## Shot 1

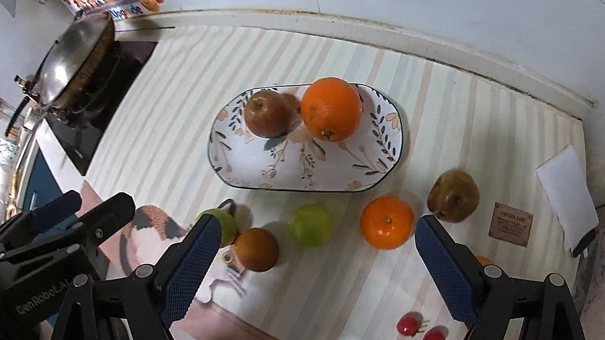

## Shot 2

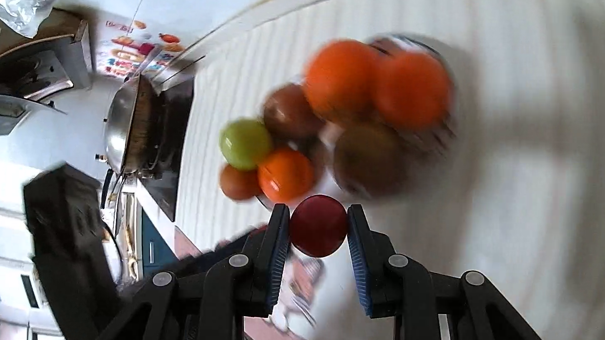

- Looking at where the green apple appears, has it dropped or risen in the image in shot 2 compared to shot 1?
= risen
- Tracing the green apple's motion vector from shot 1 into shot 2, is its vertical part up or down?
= up
